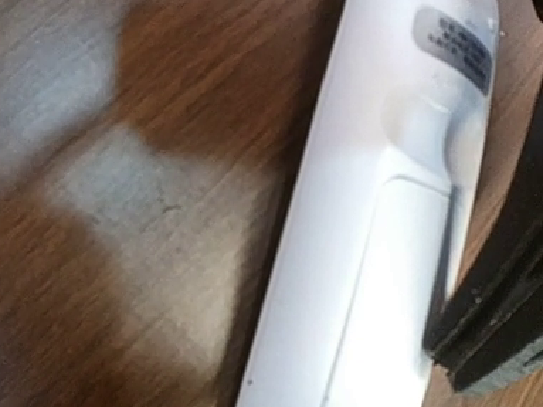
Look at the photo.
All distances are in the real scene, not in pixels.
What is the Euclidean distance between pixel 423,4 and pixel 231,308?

A string stretched from pixel 423,4 to pixel 231,308 would measure 8.0 centimetres.

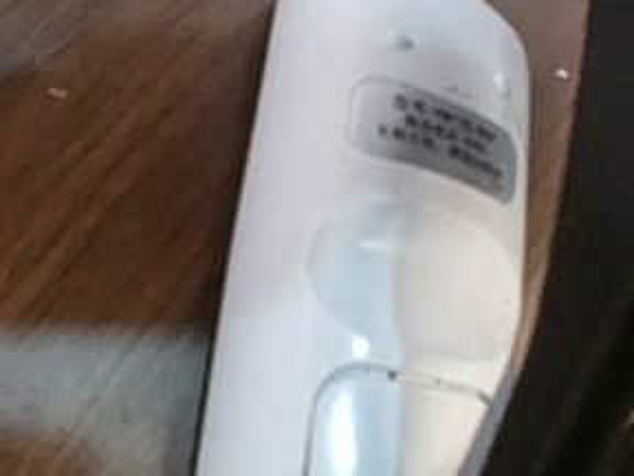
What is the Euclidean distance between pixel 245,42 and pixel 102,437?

A string stretched from pixel 245,42 to pixel 102,437 would measure 6.6 centimetres.

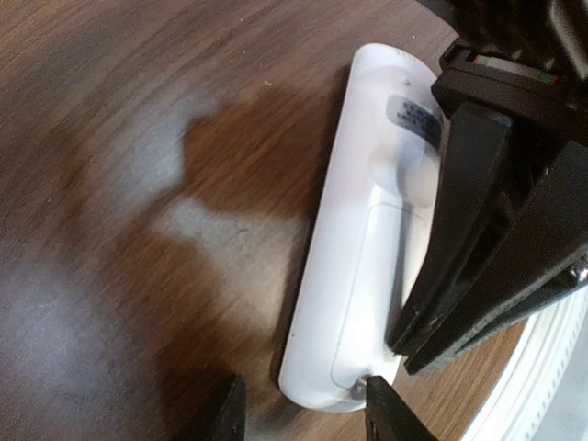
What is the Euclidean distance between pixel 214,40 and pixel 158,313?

A string stretched from pixel 214,40 to pixel 158,313 would measure 9.7 centimetres.

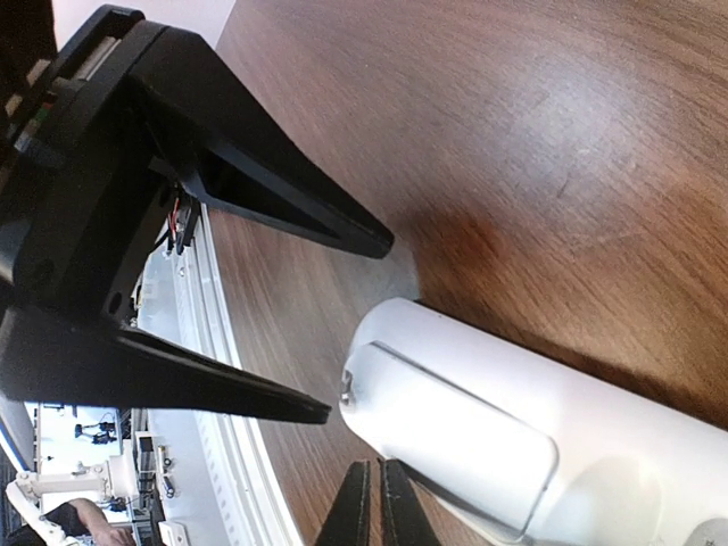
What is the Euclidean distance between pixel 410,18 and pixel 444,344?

A string stretched from pixel 410,18 to pixel 444,344 would measure 12.6 centimetres.

